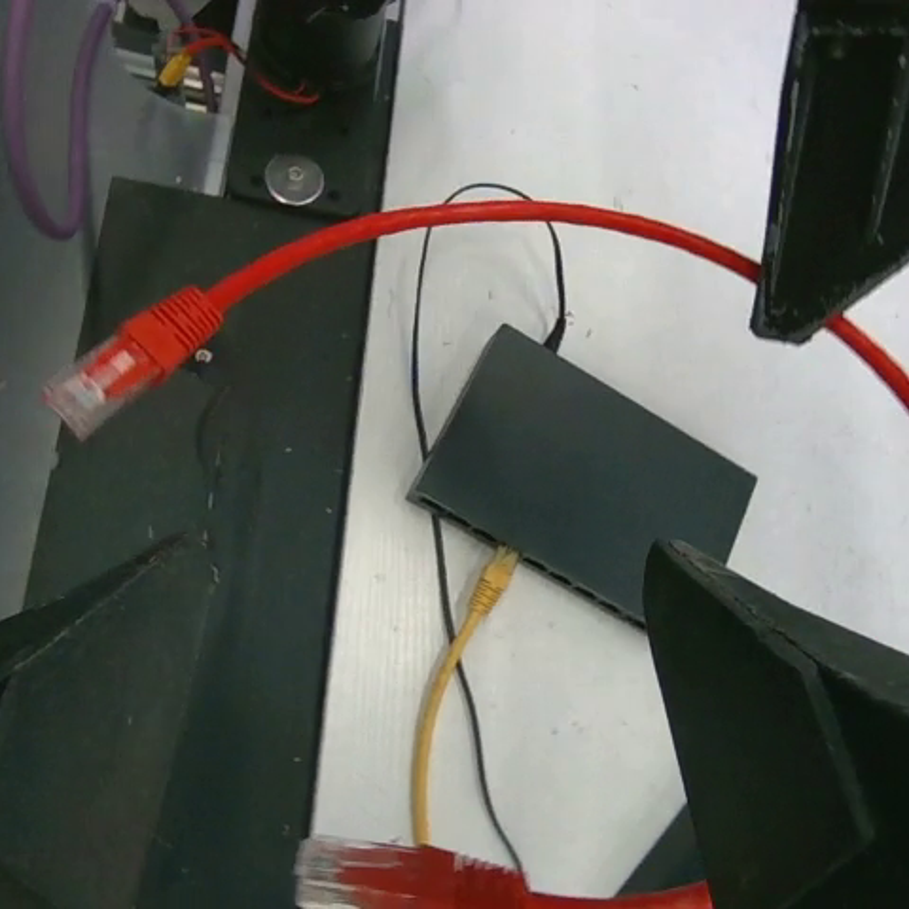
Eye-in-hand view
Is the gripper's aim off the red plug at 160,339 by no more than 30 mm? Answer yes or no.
No
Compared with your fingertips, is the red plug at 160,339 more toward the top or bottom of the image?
Top
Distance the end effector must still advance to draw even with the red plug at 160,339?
About 48 mm
